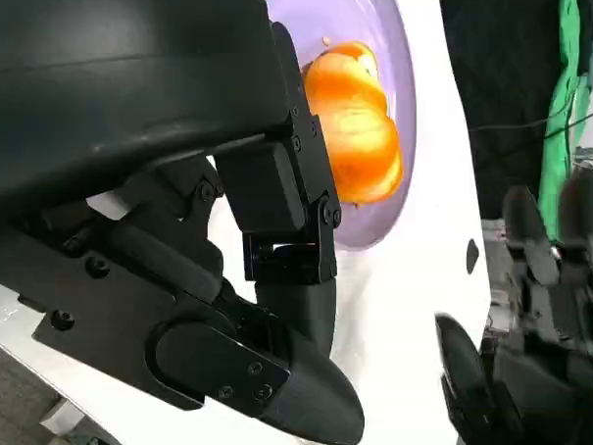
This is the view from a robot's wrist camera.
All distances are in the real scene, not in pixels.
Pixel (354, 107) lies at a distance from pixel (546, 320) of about 14.8 centimeters.
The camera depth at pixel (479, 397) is 19.8 centimeters.
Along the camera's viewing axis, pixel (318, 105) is 20.7 centimeters out.
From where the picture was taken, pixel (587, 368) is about 17.5 centimeters away.
